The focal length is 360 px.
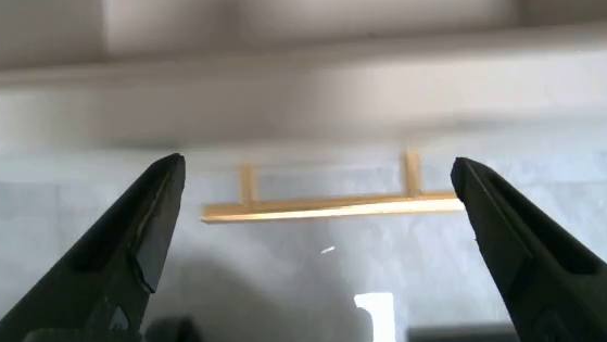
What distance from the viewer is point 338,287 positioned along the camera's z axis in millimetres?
267

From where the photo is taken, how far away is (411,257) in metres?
0.266

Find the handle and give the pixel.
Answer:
[329,207]

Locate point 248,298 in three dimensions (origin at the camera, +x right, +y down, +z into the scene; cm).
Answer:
(-4.3, 9.8, 27.0)

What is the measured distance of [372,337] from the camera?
266 millimetres

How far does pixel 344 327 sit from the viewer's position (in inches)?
10.50

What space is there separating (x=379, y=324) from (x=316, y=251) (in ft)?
0.237

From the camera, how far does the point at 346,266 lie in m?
0.267

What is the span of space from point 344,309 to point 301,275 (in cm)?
4.2

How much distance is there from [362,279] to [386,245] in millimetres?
31

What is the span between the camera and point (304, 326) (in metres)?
0.268

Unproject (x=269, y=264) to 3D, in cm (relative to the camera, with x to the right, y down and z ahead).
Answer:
(-2.6, 7.1, 26.9)

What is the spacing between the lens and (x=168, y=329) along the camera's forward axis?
0.272 meters

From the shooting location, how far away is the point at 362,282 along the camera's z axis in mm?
266

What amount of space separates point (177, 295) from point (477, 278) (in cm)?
23.3
